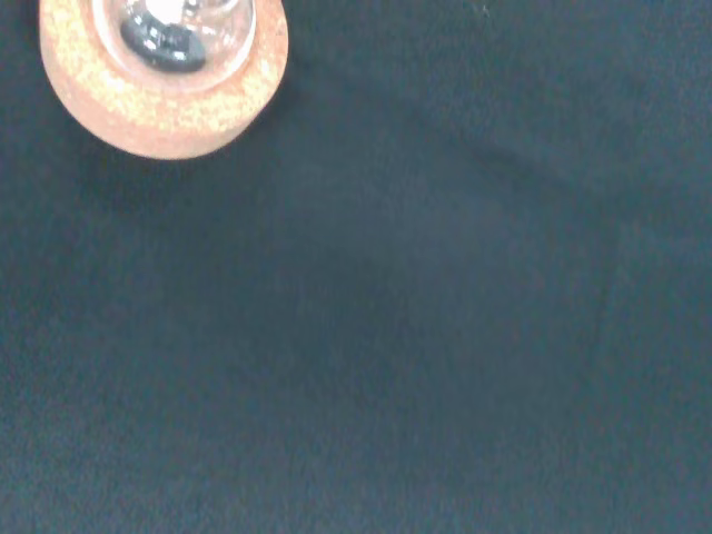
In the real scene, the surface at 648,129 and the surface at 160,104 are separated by 24.9 cm, point to point.
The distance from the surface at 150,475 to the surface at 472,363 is 13.5 cm.
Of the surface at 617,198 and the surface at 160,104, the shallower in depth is the surface at 160,104.
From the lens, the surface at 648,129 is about 34.9 cm away.
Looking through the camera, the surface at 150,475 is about 23.2 cm away.
